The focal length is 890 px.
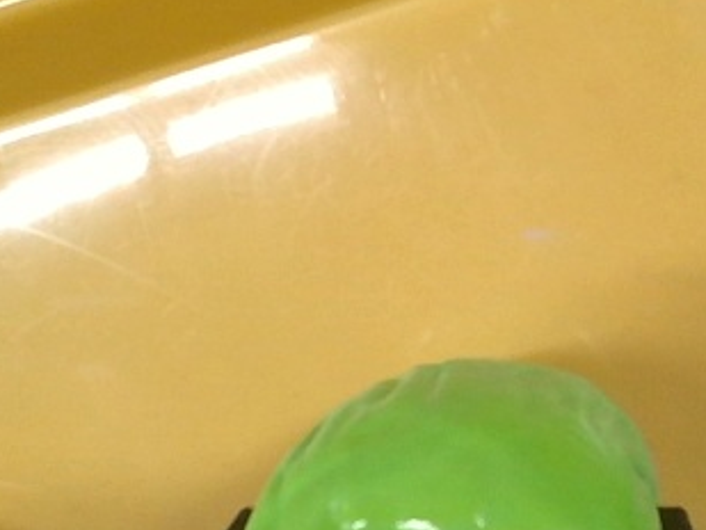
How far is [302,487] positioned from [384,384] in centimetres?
2.1

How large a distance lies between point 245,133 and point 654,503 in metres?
0.117

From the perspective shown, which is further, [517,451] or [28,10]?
[28,10]

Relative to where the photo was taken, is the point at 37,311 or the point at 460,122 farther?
the point at 37,311

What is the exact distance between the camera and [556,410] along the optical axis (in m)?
0.125

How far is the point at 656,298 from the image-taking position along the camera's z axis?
18.1 centimetres

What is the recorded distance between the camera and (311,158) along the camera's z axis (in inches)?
7.67

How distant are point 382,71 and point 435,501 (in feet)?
0.352

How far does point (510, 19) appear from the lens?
185 millimetres

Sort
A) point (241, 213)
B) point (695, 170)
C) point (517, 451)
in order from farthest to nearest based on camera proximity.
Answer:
point (241, 213), point (695, 170), point (517, 451)

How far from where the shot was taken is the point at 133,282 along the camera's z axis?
20.4 cm

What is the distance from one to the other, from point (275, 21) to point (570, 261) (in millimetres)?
81

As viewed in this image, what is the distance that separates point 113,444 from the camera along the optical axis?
0.207 meters

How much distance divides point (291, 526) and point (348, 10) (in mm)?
116

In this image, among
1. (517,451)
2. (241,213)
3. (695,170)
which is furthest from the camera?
(241,213)

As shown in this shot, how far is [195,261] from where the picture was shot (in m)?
0.201

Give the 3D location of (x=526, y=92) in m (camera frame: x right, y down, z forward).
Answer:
(0.037, -0.037, 0.185)

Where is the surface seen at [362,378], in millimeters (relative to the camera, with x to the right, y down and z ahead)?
(3, 25, 196)

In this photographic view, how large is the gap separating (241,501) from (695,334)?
0.347 ft

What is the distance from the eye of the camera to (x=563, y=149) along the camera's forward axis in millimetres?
184

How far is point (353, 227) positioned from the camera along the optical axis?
19.4 cm

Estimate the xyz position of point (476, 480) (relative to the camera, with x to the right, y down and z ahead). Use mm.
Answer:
(16, 27, 111)

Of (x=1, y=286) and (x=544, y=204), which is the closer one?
(x=544, y=204)
